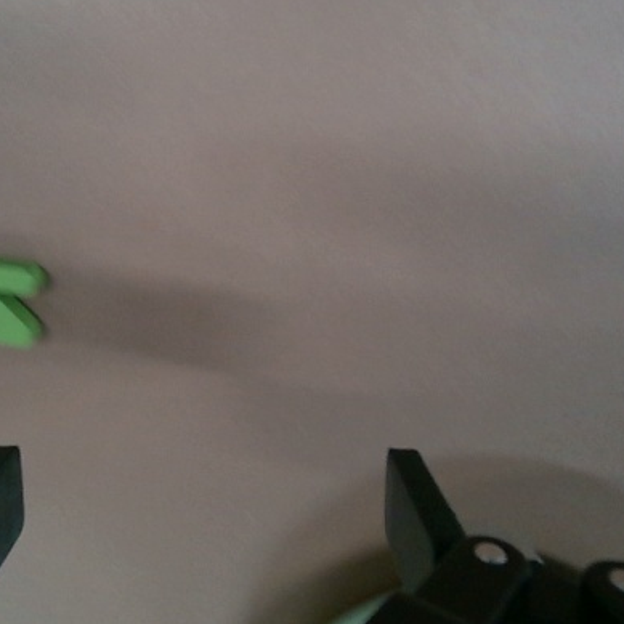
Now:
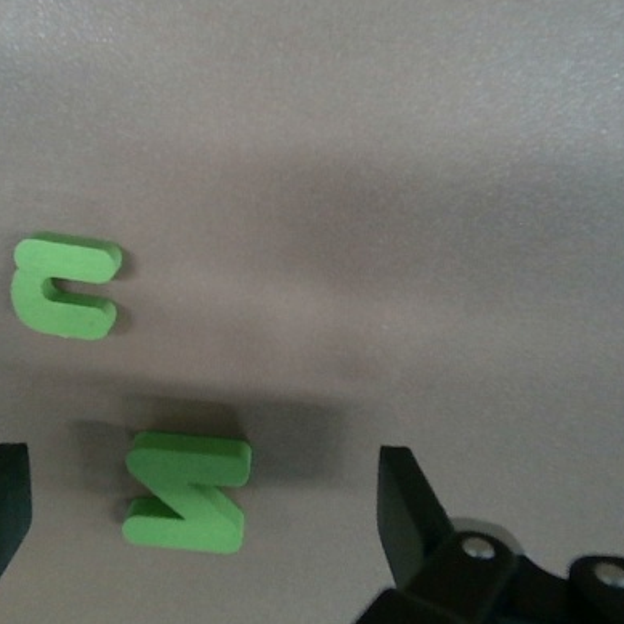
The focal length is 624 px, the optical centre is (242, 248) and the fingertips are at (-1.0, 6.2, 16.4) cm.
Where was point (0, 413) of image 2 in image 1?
out of view
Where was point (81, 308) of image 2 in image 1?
out of view
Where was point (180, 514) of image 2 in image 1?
out of view
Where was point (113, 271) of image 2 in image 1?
out of view
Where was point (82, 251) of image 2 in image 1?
out of view
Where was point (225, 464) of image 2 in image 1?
[17, 277]
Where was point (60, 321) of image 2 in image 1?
out of view
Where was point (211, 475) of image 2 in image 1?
[5, 283]
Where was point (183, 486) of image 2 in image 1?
out of view
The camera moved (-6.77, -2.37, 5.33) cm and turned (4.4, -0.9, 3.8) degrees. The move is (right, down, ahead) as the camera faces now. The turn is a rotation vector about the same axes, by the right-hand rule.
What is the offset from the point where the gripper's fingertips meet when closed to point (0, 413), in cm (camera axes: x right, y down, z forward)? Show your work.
In image 1: out of view, so can't triangulate
Estimated depth ≈ 16.6 cm
Right of the camera = (x - centre x) * depth / focal length = (0 - 242) * 16.6 / 624 = -6.4 cm
Down from the camera = (y - centre y) * depth / focal length = (413 - 248) * 16.6 / 624 = 4.4 cm
From the fingertips = (right, down, depth) - fingertips = (-6.4, 4.4, 16.6) - (-1.0, 6.2, 16.4) = (-5.4, -1.8, 0.2) cm
Between the fingers? no
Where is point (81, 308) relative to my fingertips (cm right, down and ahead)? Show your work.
In image 1: out of view, so can't triangulate
Estimated depth ≈ 15.0 cm
Right of the camera = (x - centre x) * depth / focal length = (81 - 242) * 15.0 / 624 = -3.9 cm
Down from the camera = (y - centre y) * depth / focal length = (308 - 248) * 15.0 / 624 = 1.4 cm
From the fingertips = (right, down, depth) - fingertips = (-3.9, 1.4, 15.0) - (-1.0, 6.2, 16.4) = (-2.9, -4.8, -1.4) cm
Between the fingers? no
